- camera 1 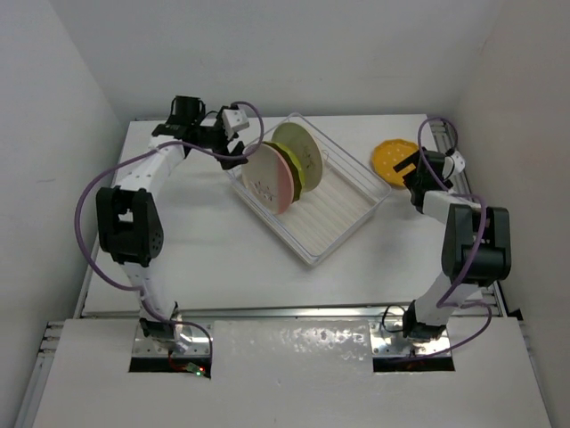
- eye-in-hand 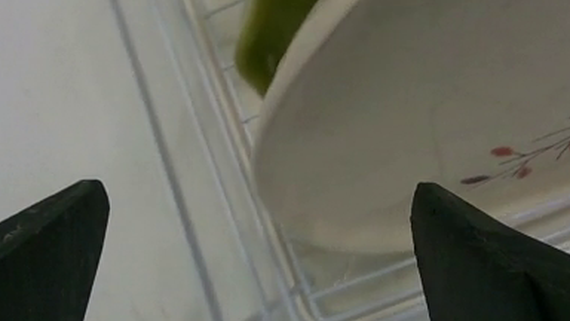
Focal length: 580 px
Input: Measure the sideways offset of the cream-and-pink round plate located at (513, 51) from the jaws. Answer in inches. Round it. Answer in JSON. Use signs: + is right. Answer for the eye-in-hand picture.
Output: {"right_in": 3}
